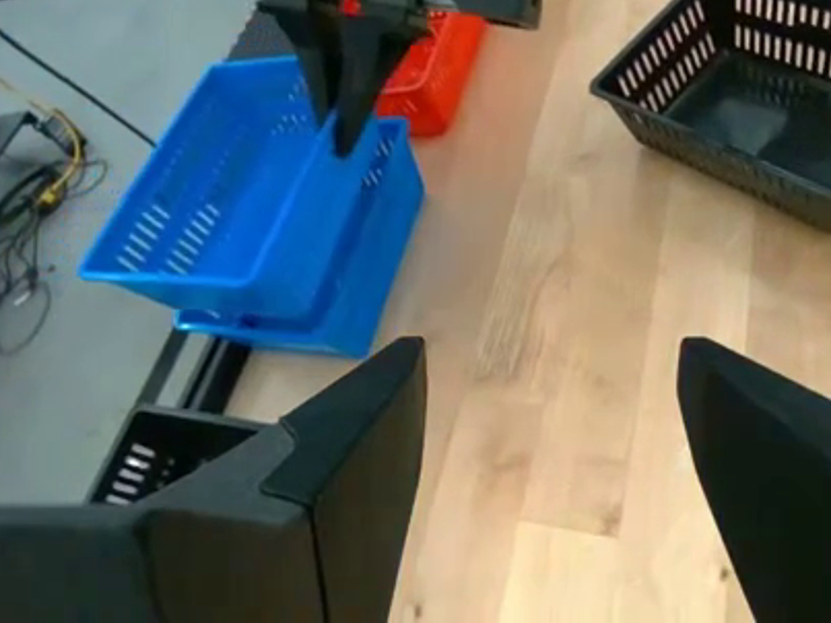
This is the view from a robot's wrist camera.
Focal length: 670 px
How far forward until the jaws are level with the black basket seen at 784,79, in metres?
About 0.309m

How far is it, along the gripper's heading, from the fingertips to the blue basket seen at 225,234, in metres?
About 0.301m

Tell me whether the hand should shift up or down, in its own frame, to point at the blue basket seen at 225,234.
Down

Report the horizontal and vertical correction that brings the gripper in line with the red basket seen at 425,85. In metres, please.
Left 0.059m / up 0.012m

